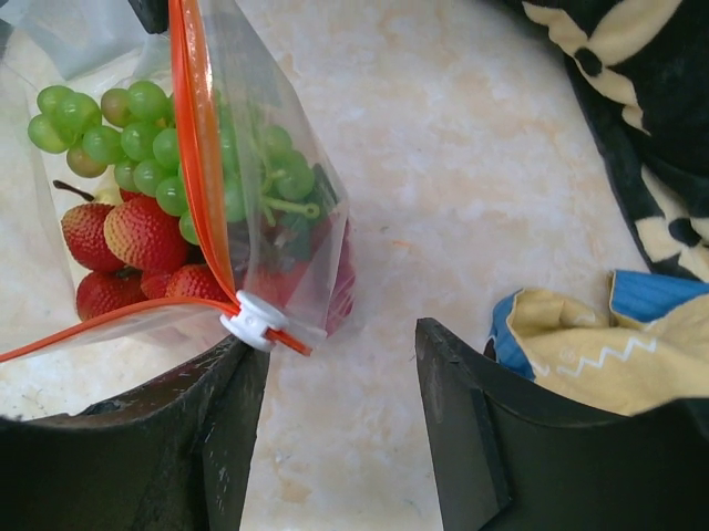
whether the spot at [553, 141] is farther from the viewer than the spot at [618, 314]
Answer yes or no.
Yes.
What's the range from the camera to the spot at [9, 209]?
The spot at [9, 209] sits about 33.9 centimeters away.
which is nearer, the spot at [132, 260] or the spot at [317, 59]
Closer: the spot at [132, 260]
I want to know how far the spot at [475, 52] is from the camera.
Maybe 41.6 centimeters.
Straight-line distance, the spot at [17, 300] to the spot at [317, 59]?
That's roughly 31.8 centimeters.
Find the depth of the spot at [17, 300].
Maybe 32.0 centimeters.
